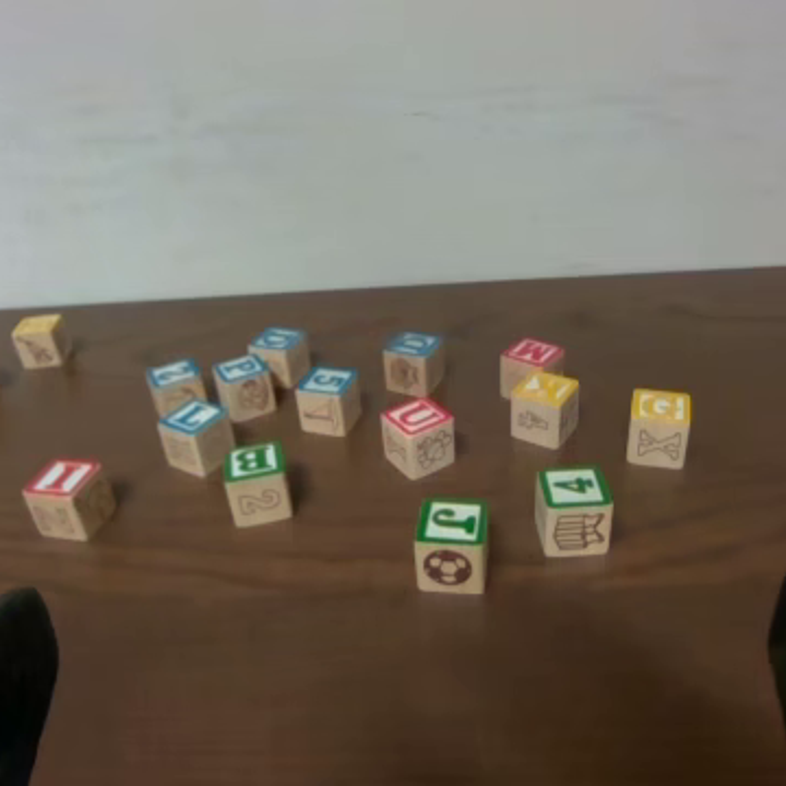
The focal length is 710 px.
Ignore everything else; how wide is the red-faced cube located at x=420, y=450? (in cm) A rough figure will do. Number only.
4
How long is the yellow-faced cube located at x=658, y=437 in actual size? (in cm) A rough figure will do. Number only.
4
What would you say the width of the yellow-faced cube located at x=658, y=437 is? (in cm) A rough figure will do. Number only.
3
